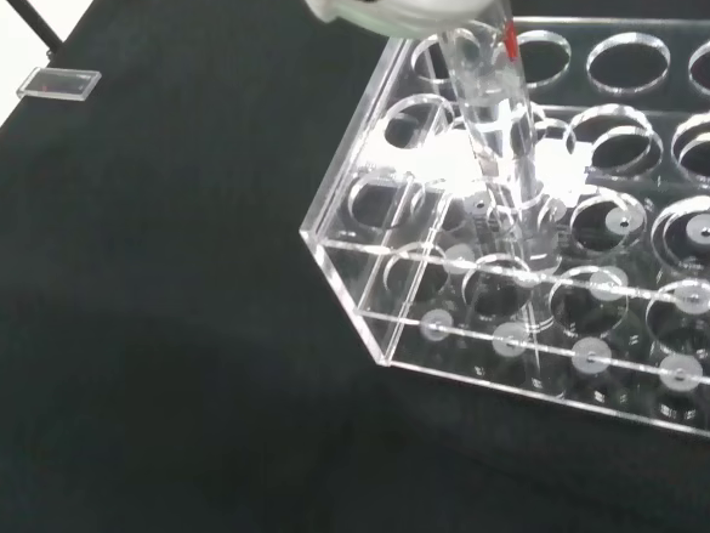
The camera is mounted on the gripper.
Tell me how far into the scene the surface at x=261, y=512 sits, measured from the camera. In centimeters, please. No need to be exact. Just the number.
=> 23
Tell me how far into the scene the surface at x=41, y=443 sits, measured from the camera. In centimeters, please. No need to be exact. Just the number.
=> 26
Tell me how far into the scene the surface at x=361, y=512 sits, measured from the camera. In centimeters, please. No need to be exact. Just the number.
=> 22
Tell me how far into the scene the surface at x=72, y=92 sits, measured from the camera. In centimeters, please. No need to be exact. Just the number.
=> 37
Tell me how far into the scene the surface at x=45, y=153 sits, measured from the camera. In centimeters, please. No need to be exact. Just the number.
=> 35
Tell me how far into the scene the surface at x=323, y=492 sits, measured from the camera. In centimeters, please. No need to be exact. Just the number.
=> 22
